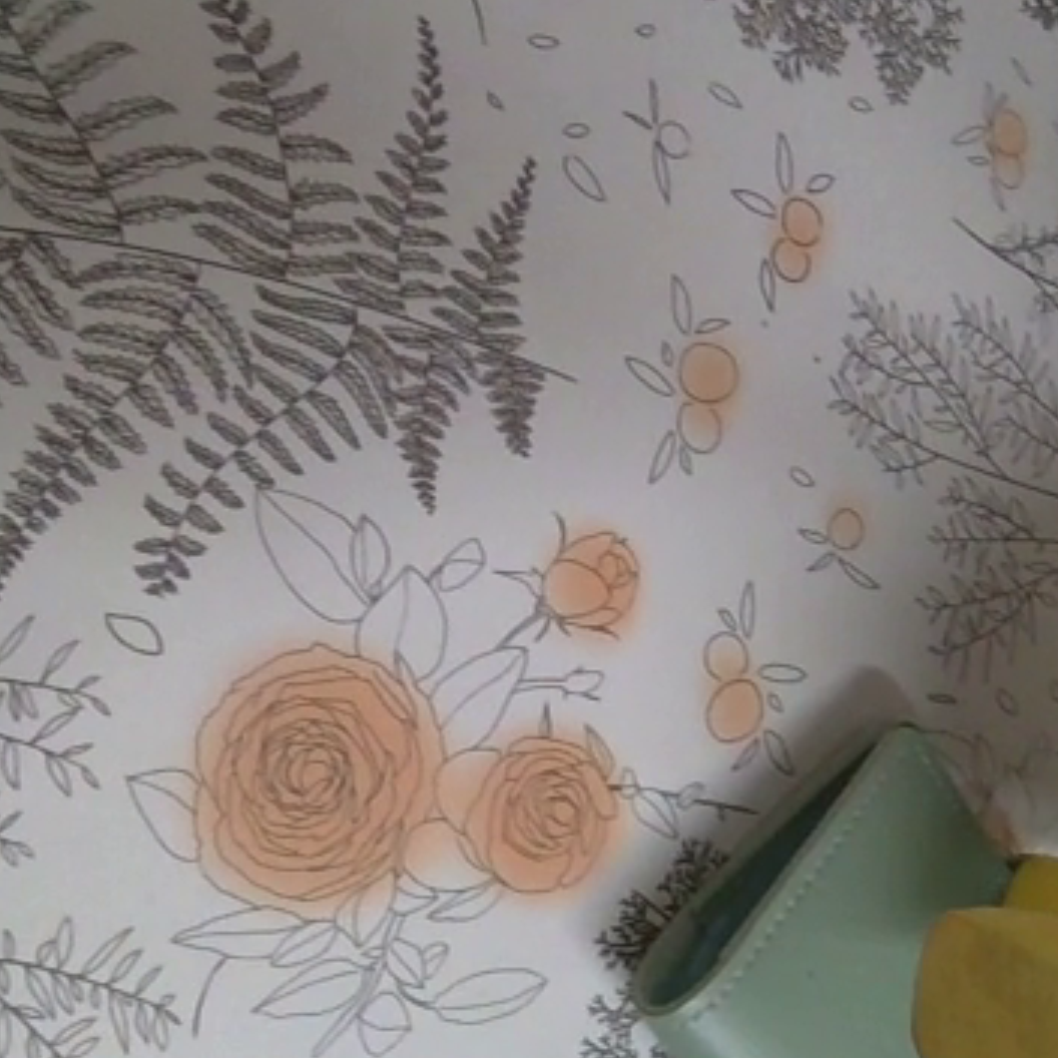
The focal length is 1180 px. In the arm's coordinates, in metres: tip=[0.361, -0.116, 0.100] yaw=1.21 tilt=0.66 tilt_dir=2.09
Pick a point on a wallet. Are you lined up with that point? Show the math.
Wallet: at (816, 1008)
Going straight down, the gripper lands at: (167, 788)
Offset right in the picture ~ 0.104 m
Offset up in the picture ~ -0.043 m
Picture right, in the arm's axes = (cos(yaw), sin(yaw)) = (cos(1.21), sin(1.21)) = (0.353, 0.936)
Picture up, in the arm's axes = (-sin(yaw), cos(yaw)) = (-0.936, 0.353)
Move = offset right * picture right + offset up * picture up = 0.104 * (0.353, 0.936) + (-0.043) * (-0.936, 0.353) = (0.077, 0.082) m
Goal = tip + move = (0.361, -0.116) + (0.077, 0.082) = (0.438, -0.034) m
Distance to move = sqrt(0.077**2 + 0.082**2) = 0.112 m
Lined up (within 0.02 m)? 0.112 >= 0.02, so no
